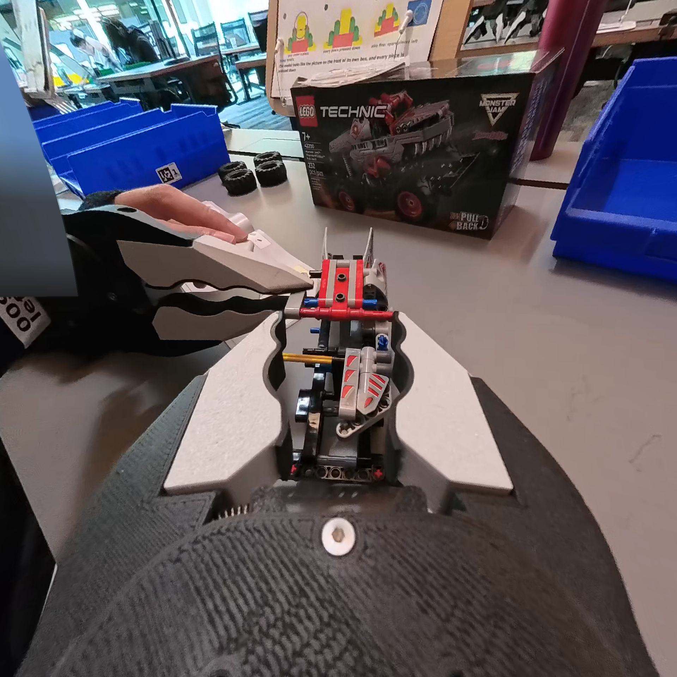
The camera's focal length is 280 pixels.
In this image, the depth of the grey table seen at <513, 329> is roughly 24 cm.
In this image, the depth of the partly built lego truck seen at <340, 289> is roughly 16 cm.
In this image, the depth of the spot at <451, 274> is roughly 29 cm.
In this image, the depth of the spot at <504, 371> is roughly 21 cm.
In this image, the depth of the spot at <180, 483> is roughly 6 cm.
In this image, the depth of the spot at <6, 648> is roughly 19 cm.
